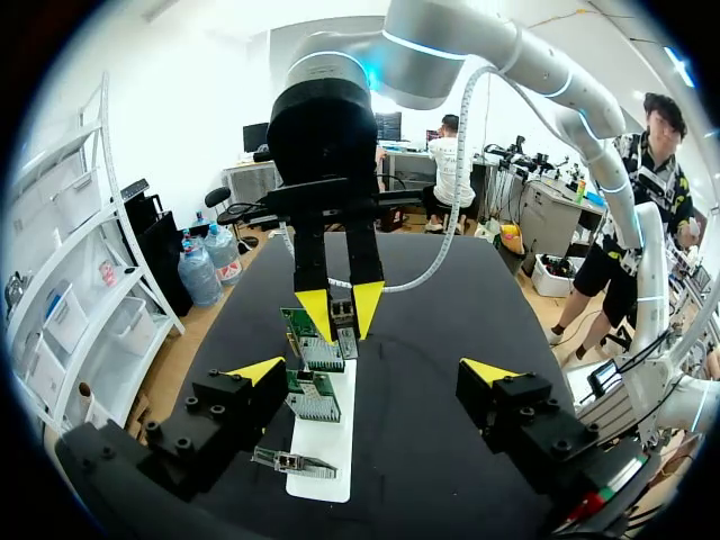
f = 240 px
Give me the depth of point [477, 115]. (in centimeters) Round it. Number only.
215

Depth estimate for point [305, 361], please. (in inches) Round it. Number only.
12

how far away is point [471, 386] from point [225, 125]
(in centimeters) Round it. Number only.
303

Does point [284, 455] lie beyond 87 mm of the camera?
Yes

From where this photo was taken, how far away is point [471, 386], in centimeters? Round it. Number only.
8

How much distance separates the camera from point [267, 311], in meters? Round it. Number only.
0.44

